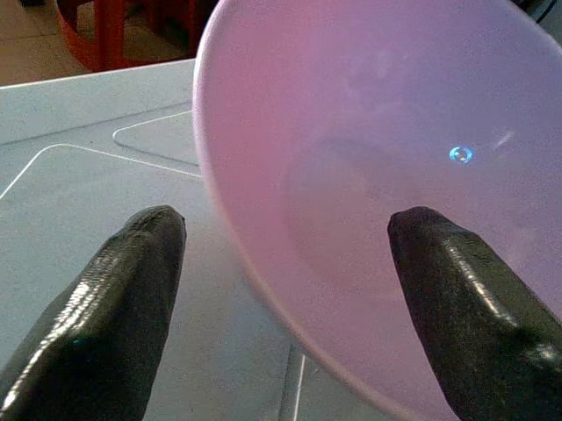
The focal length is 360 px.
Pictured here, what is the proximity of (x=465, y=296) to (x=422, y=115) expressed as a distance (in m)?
0.126

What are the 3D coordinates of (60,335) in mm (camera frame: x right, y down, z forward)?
(-35, 20, 55)

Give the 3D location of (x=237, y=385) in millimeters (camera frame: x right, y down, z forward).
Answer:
(-14, 55, 108)

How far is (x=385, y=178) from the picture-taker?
0.555ft

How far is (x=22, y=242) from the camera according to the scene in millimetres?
111

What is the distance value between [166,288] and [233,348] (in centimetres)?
4.4

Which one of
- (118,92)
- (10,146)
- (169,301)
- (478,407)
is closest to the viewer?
(478,407)

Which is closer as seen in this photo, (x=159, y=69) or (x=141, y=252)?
(x=141, y=252)

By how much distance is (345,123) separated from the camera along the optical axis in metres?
0.166

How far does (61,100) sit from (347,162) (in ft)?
0.401

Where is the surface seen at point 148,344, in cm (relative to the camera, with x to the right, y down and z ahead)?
(-2.6, 2.7, 6.9)

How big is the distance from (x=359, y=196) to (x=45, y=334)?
0.130 m

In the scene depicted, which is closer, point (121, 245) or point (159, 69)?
point (121, 245)

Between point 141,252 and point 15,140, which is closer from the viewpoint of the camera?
point 141,252

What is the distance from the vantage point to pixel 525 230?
5.95 inches

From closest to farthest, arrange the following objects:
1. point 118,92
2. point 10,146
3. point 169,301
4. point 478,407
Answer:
point 478,407, point 169,301, point 10,146, point 118,92

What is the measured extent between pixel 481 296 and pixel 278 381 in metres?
0.075

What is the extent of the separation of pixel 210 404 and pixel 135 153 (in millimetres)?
95

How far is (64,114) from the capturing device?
0.454 feet

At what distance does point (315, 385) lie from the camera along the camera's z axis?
11.5 centimetres

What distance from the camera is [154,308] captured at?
2.84 inches

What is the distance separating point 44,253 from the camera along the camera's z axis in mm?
110

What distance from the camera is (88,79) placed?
0.476 feet
